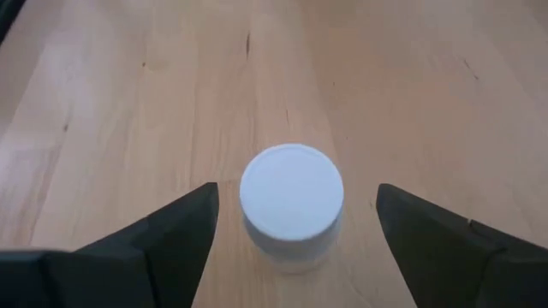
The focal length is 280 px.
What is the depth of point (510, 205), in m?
0.153
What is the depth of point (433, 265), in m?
0.075
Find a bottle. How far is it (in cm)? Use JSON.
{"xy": [292, 205], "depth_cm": 9.1}
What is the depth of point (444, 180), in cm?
16.3
